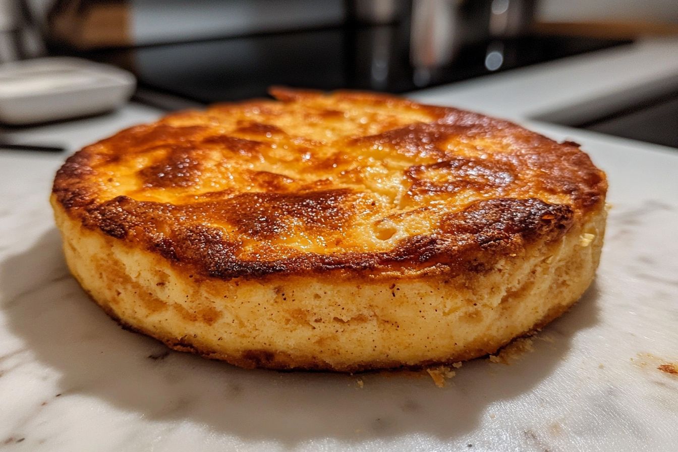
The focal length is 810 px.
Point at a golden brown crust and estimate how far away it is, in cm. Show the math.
Position in the image: (329, 185)
Endpoints: (53, 189), (606, 185)
Apparent size = √((606 - 53)² + (189 - 185)²) = 553 px
True size ≈ 20.8 cm
Depth = focal length · true size / apparent size = 810 · 20.8 / 553 = 30.5 cm
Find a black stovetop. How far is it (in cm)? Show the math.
Position in the image: (327, 61)
Endpoints: (95, 57), (628, 41)
Apparent size = √((628 - 95)² + (57 - 41)²) = 533 px
True size ≈ 48.0 cm
Depth = focal length · true size / apparent size = 810 · 48.0 / 533 = 72.9 cm
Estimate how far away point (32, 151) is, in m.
0.472
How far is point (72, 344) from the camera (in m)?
0.286
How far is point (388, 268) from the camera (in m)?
0.259
